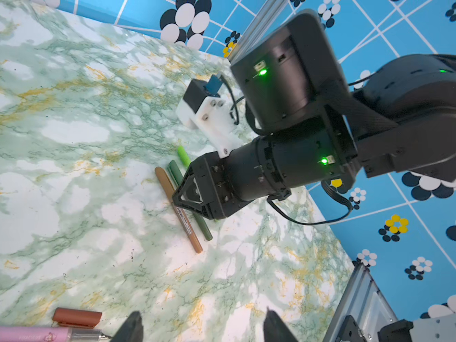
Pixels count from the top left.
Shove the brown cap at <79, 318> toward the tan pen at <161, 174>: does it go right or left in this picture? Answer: Right.
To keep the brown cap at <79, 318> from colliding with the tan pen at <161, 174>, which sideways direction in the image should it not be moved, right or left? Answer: Right.
